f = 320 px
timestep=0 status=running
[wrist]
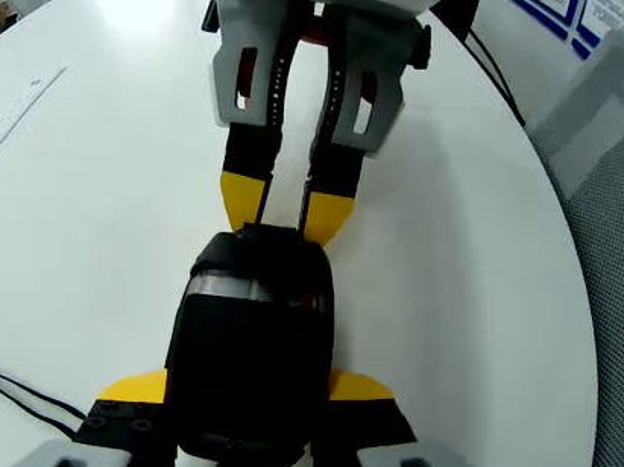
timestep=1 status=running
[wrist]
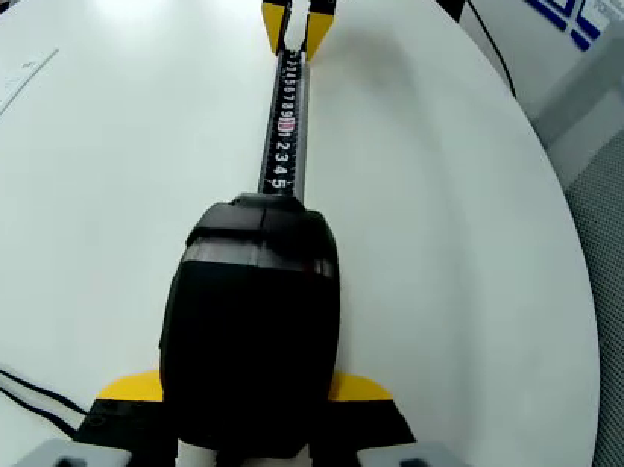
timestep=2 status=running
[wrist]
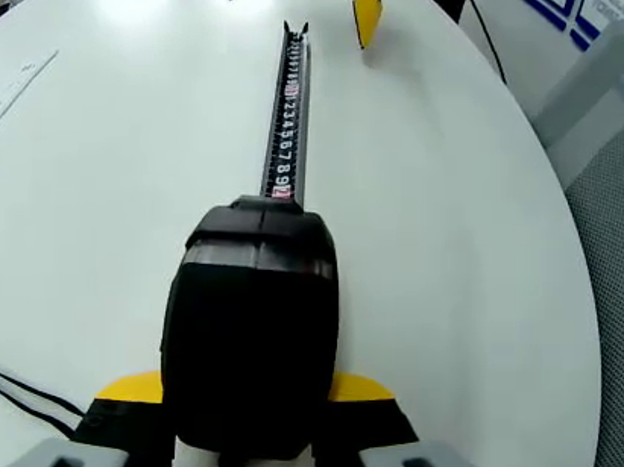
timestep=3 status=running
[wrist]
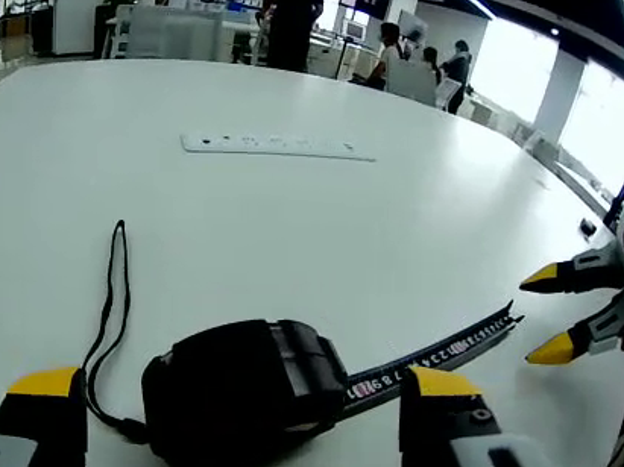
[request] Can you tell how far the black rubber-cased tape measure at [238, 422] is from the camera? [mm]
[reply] About 89mm from the camera.
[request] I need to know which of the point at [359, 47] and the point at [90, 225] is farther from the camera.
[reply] I'd go with the point at [359, 47].
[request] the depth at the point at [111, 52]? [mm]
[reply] I'd estimate 2118mm.
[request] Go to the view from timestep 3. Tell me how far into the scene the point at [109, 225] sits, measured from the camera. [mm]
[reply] Around 227mm.
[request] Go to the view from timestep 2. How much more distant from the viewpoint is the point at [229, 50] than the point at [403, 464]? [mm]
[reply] 209mm behind.
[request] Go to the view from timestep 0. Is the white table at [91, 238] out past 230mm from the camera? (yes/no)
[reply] No.
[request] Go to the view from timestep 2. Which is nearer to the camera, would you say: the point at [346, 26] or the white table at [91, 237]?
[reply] The white table at [91, 237], it seems.
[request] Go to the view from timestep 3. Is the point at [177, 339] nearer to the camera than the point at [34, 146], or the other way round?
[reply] I'd say the point at [177, 339].
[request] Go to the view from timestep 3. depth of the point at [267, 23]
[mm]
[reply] 2564mm or so.
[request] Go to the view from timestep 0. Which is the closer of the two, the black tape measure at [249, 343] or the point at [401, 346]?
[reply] The black tape measure at [249, 343], by the look of it.
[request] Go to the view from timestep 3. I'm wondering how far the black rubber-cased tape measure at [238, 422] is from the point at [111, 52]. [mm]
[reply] 3149mm
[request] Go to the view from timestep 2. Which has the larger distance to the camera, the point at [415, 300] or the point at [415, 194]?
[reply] My answer is the point at [415, 194].
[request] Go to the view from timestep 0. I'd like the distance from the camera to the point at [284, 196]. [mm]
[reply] About 203mm from the camera.
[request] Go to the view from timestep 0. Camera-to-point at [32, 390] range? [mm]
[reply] Estimated at 110mm.
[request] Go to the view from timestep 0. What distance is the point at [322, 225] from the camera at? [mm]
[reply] Maybe 149mm.
